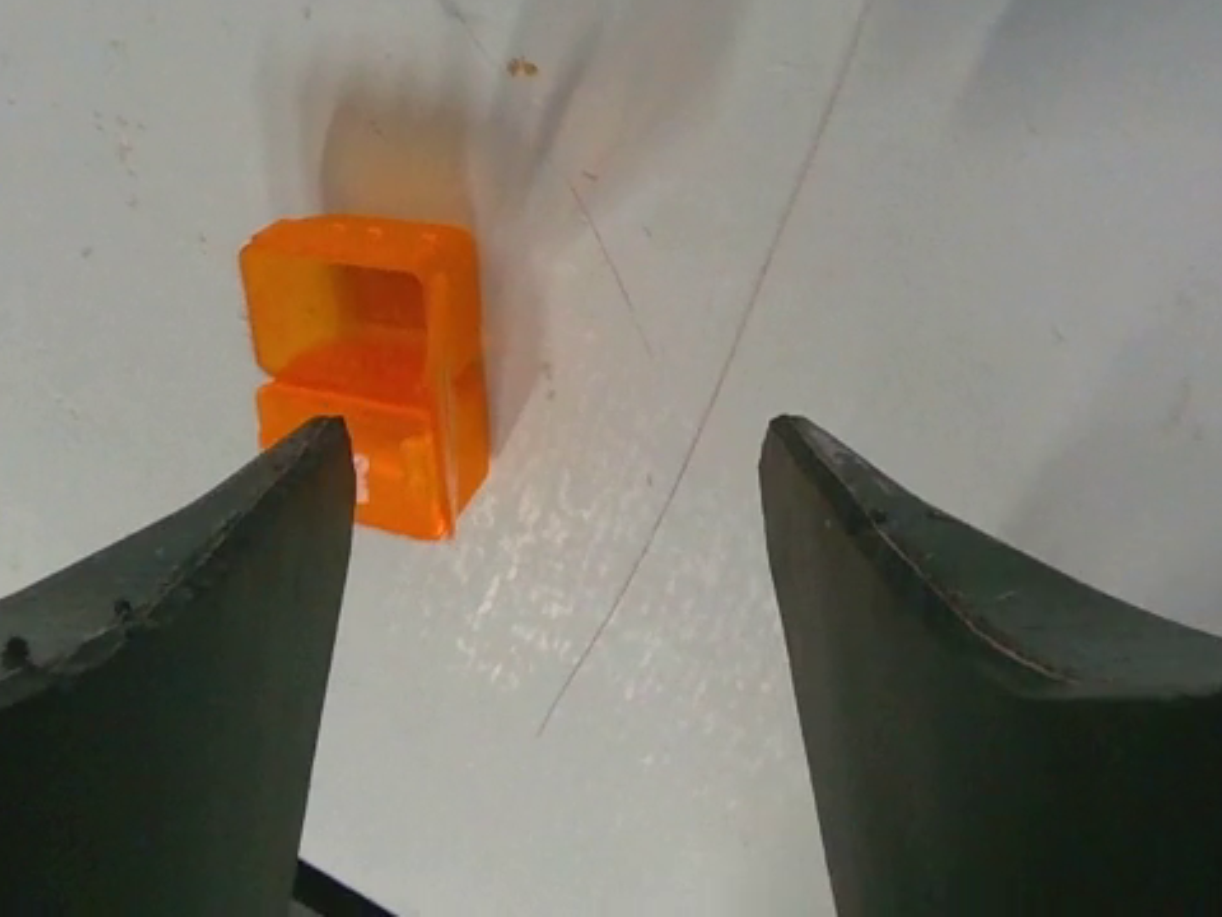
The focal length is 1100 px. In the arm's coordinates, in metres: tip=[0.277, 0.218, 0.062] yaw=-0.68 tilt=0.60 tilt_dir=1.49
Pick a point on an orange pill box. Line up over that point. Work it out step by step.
Orange pill box: pixel (360, 281)
Spot straight below the gripper: (664, 300)
Error right in the picture ≈ -0.054 m
Error up in the picture ≈ 0.001 m
Picture right, in the arm's axes = (cos(yaw), sin(yaw)) = (cos(-0.68), sin(-0.68)) = (0.778, -0.629)
Picture up, in the arm's axes = (-sin(yaw), cos(yaw)) = (0.629, 0.778)
Move = error right × picture right + error up × picture up = -0.054 × (0.778, -0.629) + 0.001 × (0.629, 0.778) = (-0.041, 0.035) m
Target = tip + move = (0.277, 0.218) + (-0.041, 0.035) = (0.236, 0.253) m
Distance to move = √((-0.041)² + 0.035²) = 0.054 m
Lined up already (within 0.02 m)? 0.054 ≥ 0.02, so no
